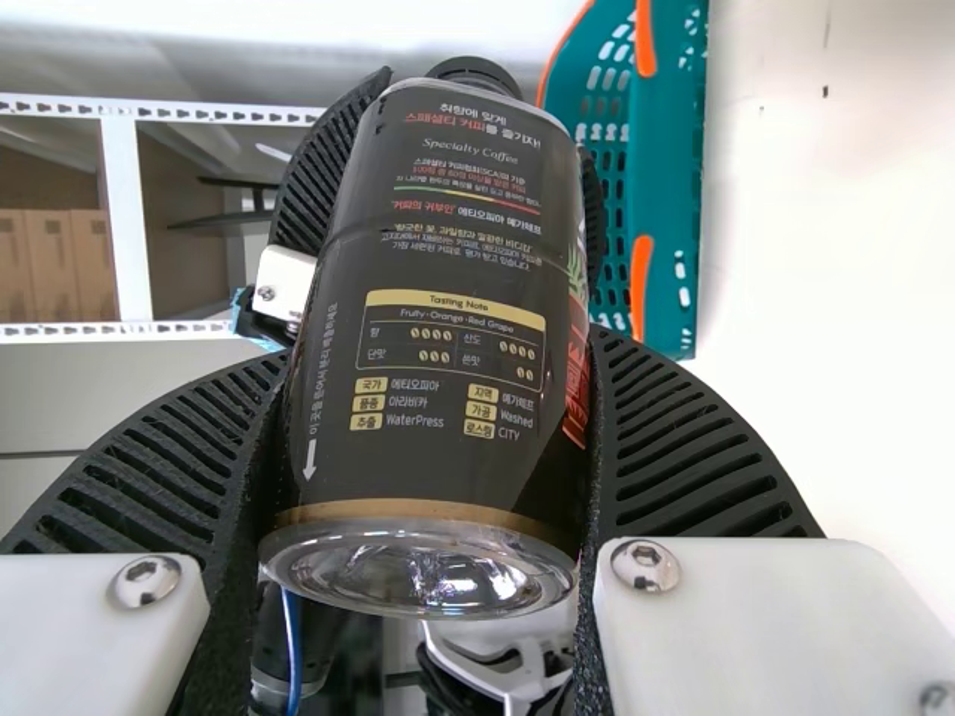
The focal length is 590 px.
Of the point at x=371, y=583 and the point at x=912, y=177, the point at x=371, y=583 is higher.
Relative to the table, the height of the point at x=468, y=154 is 0.256 m.
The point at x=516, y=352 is 0.252 m above the table.
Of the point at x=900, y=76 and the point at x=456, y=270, the point at x=456, y=270 is higher.
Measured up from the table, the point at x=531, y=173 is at 0.243 m.
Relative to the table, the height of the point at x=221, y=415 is 0.300 m.
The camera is 0.275 m above the table.
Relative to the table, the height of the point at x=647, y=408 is 0.231 m.
